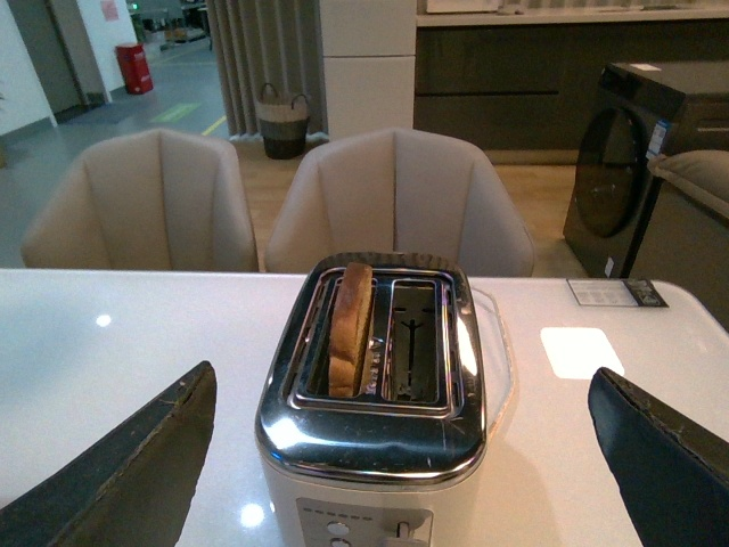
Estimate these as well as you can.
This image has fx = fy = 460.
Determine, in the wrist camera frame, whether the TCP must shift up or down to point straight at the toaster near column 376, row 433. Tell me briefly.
Down from the camera's view.
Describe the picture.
Between two dark gripper fingers, a shiny-topped toaster holding a slice of bread sits on a white table, with beige chairs and a dark front-loading appliance behind it.
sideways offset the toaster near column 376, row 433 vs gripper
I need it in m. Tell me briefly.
Maybe 0.001 metres to the left.
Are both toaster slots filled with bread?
No, only one of the slots has bread in it.
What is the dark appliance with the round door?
A front-loading washing machine or dryer.
